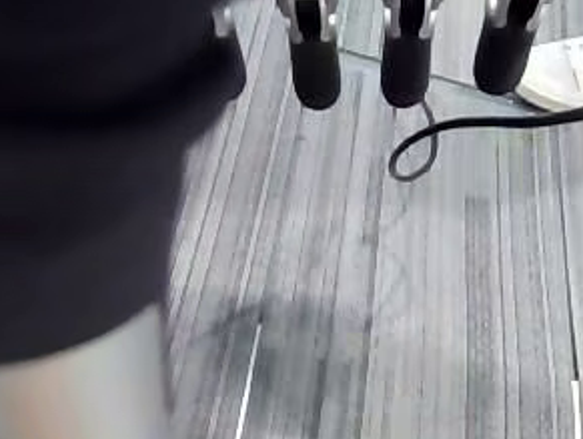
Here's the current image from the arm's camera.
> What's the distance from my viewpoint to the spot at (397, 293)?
The camera is 23.4 inches from the spot at (397, 293).
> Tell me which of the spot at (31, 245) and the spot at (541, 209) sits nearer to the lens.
The closer one is the spot at (31, 245).
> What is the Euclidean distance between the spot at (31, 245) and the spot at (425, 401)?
Best guess: 20.6 inches.
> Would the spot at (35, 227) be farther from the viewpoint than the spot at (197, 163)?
No.
